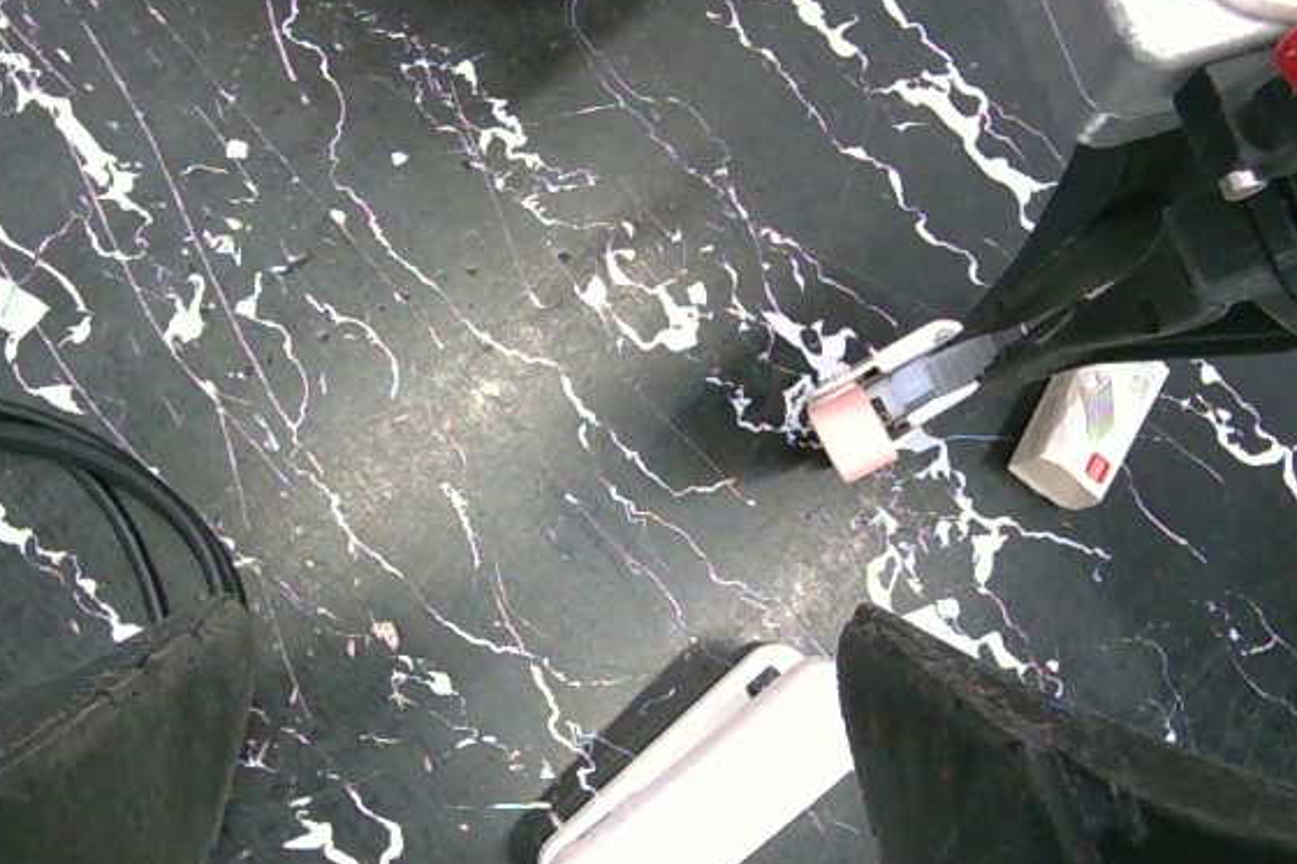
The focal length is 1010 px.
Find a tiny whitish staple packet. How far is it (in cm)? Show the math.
Location: (1098, 401)
Endpoints: (1043, 400), (1129, 444)
Span in the image = sqrt((1129 - 1043)^2 + (444 - 400)^2) = 97 px
Physical span ≈ 3.0 cm
Depth = focal length * physical span / span in the image = 1010 * 3.0 / 97 = 31.2 cm
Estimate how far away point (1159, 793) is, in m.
0.08
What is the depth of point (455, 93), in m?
0.32
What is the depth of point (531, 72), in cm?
32.2
